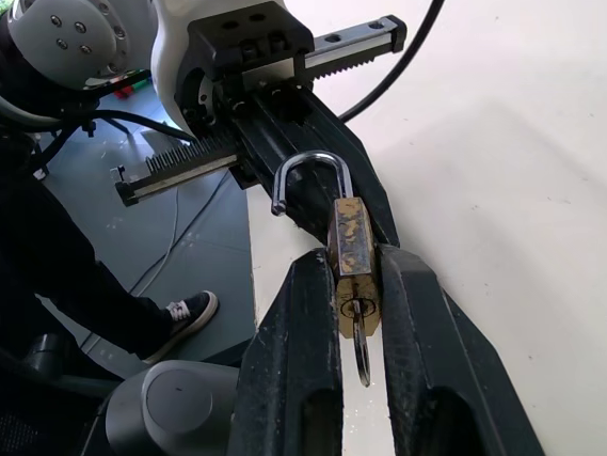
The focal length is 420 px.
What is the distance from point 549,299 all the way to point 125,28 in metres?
0.228

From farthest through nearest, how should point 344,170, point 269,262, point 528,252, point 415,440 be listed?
point 269,262
point 528,252
point 344,170
point 415,440

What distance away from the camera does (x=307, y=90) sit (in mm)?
152

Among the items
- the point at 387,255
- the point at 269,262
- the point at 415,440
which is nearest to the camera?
the point at 415,440

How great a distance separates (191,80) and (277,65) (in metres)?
0.032

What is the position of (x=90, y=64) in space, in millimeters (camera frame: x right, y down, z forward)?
(-105, -81, 206)

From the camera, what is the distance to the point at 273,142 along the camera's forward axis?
13.9cm

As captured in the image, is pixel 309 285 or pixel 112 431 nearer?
pixel 309 285

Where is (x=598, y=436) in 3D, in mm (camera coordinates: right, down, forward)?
(101, 71, 142)

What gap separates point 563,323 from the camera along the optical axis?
0.562 ft

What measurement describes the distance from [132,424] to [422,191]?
0.845 feet

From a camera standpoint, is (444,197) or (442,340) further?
(444,197)

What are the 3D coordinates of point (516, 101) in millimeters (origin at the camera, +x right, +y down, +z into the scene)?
(141, -83, 272)

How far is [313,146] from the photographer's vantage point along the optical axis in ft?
0.438

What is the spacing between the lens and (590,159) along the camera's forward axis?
0.728 ft

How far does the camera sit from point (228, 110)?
5.90 inches

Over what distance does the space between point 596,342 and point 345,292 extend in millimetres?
133

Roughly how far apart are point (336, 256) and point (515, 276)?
0.457ft

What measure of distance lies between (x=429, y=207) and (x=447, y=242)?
27 mm

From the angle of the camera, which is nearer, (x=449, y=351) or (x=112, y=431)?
(x=449, y=351)

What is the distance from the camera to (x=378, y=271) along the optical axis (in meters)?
0.090

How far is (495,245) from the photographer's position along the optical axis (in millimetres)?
208

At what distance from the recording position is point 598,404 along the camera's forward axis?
0.148m
